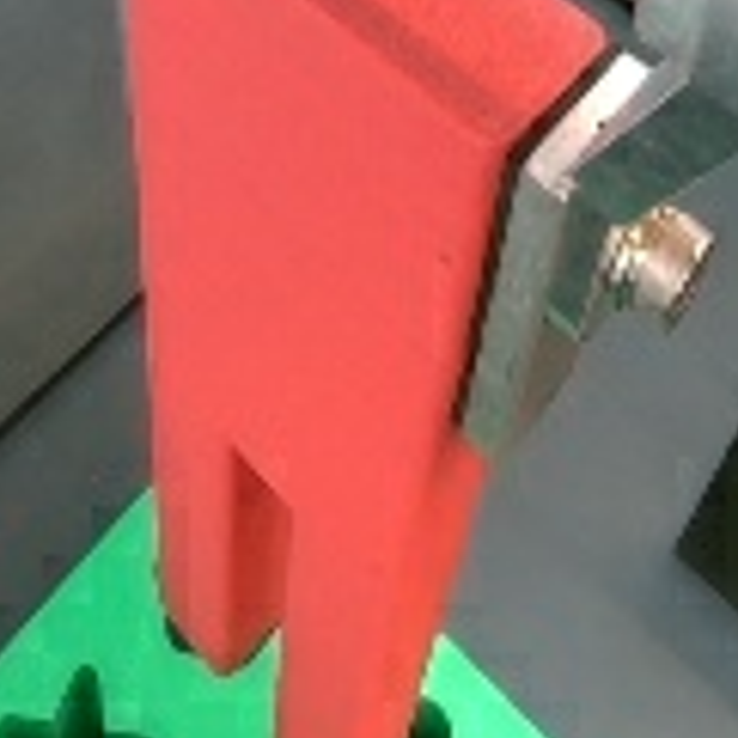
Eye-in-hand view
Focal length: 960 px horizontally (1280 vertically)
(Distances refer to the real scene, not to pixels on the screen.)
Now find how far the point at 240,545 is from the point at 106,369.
10.4 in
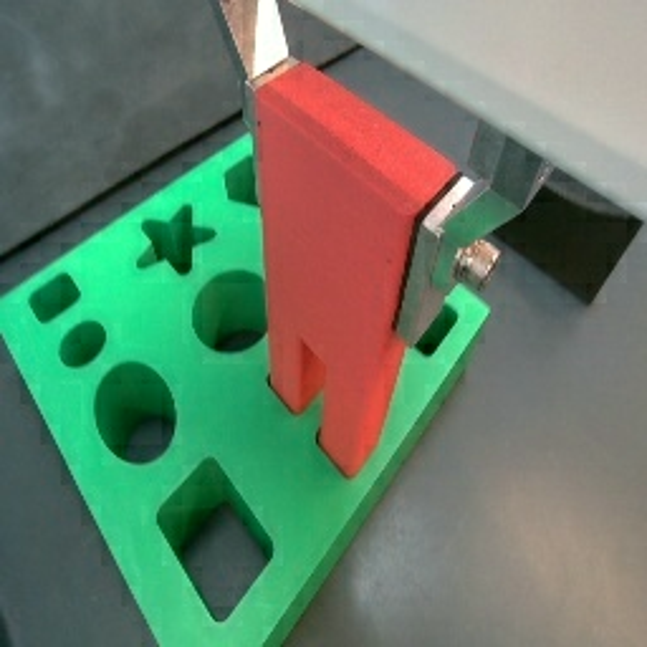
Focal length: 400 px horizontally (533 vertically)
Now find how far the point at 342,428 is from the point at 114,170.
12.5 in
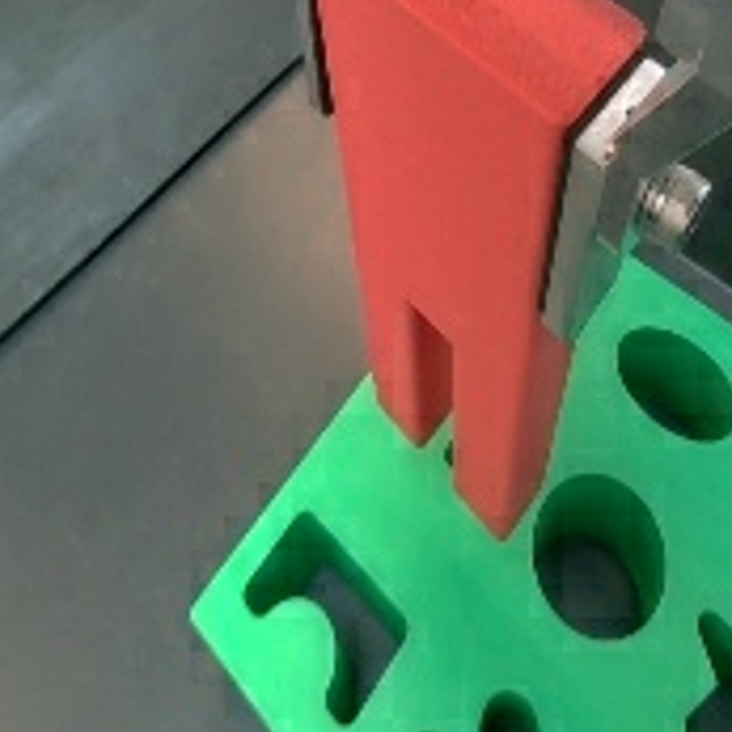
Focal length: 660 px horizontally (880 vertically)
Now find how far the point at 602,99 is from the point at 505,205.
1.0 in
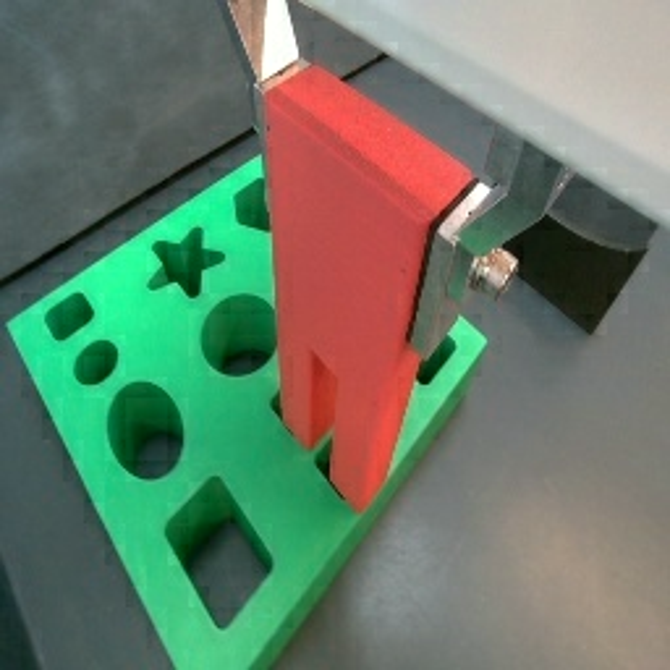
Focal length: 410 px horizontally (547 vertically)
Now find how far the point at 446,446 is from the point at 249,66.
9.3 in
